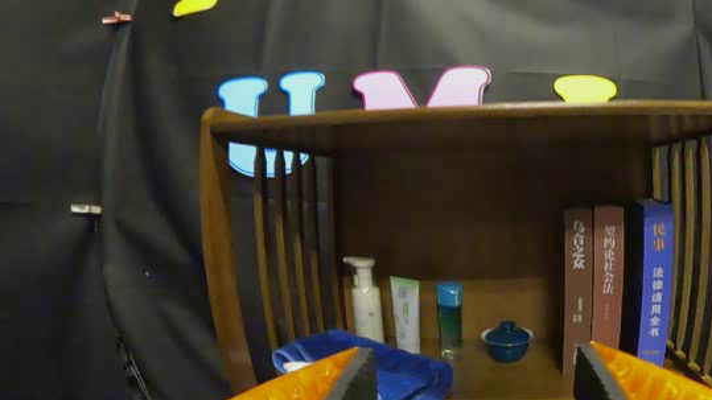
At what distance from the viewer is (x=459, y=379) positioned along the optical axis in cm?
53.5

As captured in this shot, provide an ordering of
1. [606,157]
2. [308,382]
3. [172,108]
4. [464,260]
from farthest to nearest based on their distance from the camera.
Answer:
[172,108] > [464,260] > [606,157] > [308,382]

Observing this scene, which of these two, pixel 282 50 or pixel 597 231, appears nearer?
pixel 597 231

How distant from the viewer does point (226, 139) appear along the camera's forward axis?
448mm

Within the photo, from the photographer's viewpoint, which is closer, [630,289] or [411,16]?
[630,289]

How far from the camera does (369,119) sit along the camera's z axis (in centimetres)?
36.3

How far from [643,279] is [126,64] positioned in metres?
1.538

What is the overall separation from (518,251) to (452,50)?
0.606 metres

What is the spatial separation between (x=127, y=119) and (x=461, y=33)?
1.074m

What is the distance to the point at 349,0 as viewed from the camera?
106.5 centimetres

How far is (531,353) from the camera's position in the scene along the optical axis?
581 mm

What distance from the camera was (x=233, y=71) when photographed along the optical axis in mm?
1164

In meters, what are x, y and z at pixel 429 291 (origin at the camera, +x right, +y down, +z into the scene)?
(0.120, 0.179, 0.716)

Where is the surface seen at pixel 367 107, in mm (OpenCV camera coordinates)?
(23, -257, 1040)

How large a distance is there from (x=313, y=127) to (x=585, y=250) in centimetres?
35.1

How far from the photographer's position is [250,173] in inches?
43.59

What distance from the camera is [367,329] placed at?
647 millimetres

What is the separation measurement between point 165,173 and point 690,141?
50.43 inches

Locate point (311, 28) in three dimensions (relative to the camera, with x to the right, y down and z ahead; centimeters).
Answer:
(-14.6, -52.6, 109.8)

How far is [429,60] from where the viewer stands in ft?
3.251

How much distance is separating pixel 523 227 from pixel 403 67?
1.908 ft

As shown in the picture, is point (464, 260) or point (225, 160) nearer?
point (225, 160)

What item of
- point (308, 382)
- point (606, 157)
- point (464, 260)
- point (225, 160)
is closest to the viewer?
point (308, 382)
